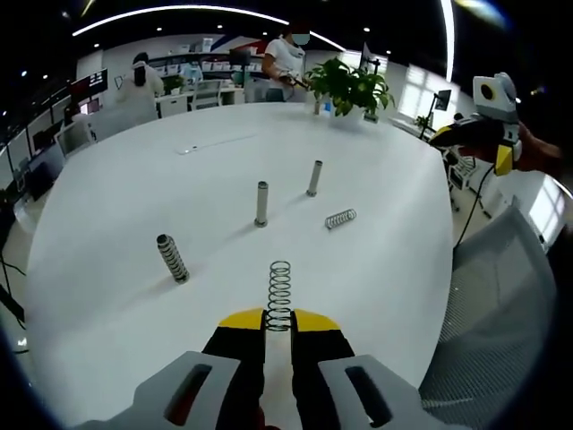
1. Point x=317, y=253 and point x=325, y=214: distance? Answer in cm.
7.6cm
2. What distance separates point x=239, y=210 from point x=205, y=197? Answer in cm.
6.2cm
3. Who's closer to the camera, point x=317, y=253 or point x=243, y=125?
point x=317, y=253
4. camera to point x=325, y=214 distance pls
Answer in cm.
26.8cm
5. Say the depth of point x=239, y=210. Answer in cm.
25.3cm
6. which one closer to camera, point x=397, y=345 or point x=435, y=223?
point x=397, y=345
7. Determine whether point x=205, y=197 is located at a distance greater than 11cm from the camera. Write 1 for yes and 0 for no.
1
